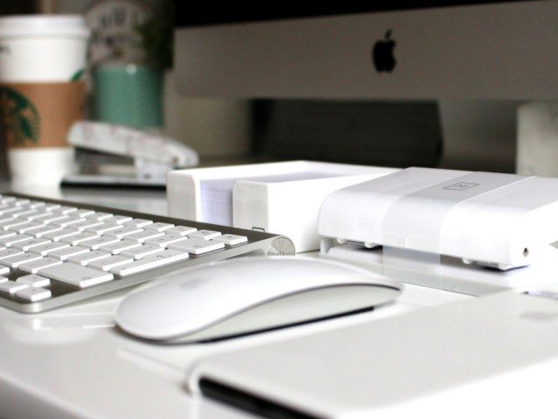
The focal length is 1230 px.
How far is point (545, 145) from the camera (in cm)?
73.0
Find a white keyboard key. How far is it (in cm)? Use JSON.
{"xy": [150, 263], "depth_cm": 49.2}
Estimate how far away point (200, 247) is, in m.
0.511
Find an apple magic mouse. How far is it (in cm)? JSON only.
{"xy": [248, 298], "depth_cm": 42.2}
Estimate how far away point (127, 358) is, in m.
0.421
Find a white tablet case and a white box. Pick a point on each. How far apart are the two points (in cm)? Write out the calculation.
White tablet case: pixel (459, 371), depth ≈ 36.8 cm
White box: pixel (264, 196), depth ≈ 57.2 cm
Offset across the image ≈ 9.4 cm
Depth offset = 57.2 - 36.8 = 20.4 cm
Distance = √(offset across the image² + depth offset²) = √(9.4² + 20.4²) = 22.5 cm
